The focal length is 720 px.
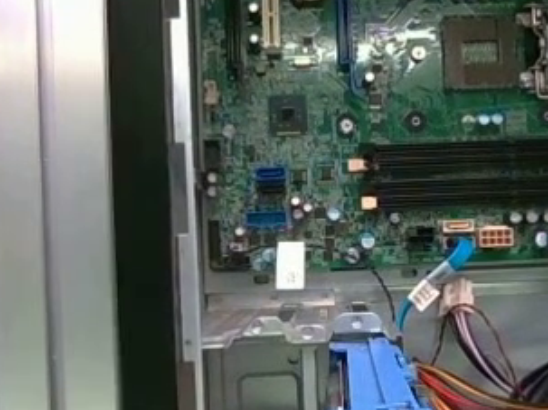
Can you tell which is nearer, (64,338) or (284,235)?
(284,235)

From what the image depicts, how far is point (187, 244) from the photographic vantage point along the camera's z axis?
25.1cm

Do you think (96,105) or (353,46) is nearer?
(353,46)

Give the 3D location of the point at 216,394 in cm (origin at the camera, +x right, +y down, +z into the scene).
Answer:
(-3.3, 10.9, 41.2)

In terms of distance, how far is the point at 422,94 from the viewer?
0.397 metres

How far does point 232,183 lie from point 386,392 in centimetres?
24.5

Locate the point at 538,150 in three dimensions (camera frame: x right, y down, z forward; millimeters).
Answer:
(146, -30, 385)

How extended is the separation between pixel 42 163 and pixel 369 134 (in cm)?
19.2

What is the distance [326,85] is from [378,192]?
0.221 feet

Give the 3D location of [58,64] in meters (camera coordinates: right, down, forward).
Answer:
(-0.125, -0.083, 0.433)

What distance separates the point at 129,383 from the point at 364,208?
187 millimetres

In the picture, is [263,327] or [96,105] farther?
[96,105]

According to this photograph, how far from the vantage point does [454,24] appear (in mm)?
396

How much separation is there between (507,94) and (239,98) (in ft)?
0.493

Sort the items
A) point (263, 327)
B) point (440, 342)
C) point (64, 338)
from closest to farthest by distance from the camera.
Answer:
point (263, 327) < point (440, 342) < point (64, 338)

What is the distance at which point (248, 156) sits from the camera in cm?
40.3

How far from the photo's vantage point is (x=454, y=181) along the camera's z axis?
0.388 meters

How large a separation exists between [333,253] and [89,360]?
6.19 inches

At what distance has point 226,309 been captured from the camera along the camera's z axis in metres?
0.394

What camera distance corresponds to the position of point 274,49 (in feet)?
1.302

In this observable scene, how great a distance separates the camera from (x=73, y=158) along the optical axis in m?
0.431

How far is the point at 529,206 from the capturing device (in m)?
0.386

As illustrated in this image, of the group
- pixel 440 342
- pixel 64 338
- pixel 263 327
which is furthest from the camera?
pixel 64 338
